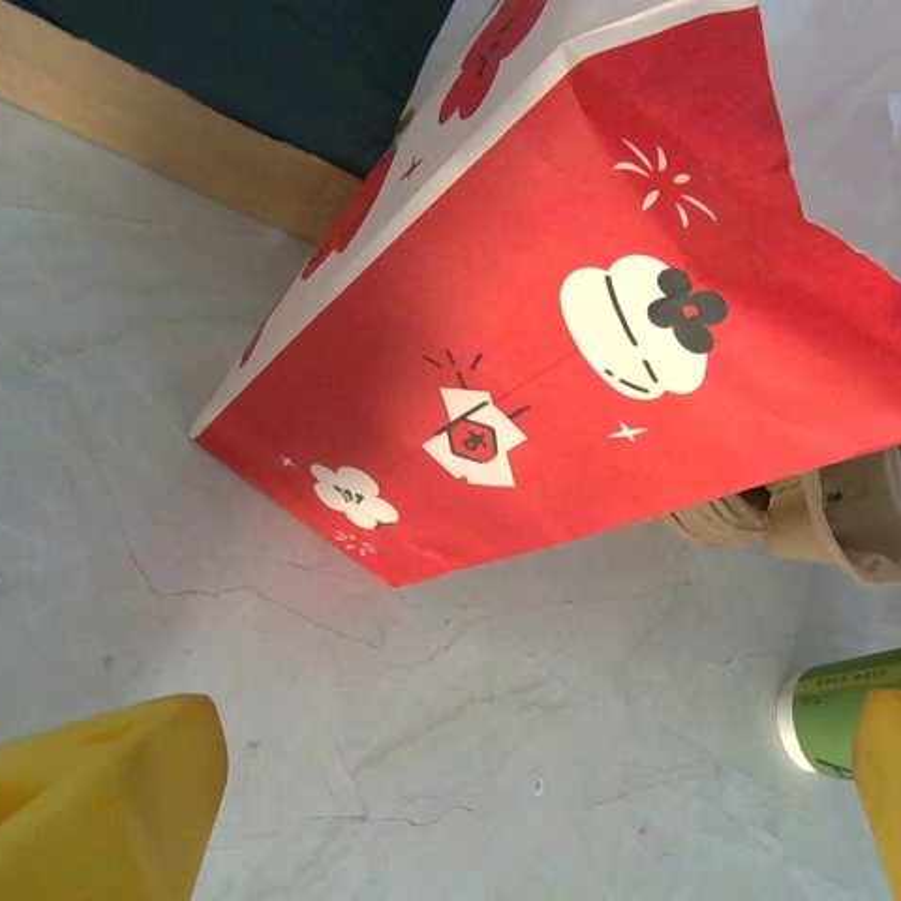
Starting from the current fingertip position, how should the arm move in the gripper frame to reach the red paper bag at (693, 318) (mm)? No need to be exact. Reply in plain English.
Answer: Go 34 millimetres right, 29 millimetres up and 85 millimetres forward.
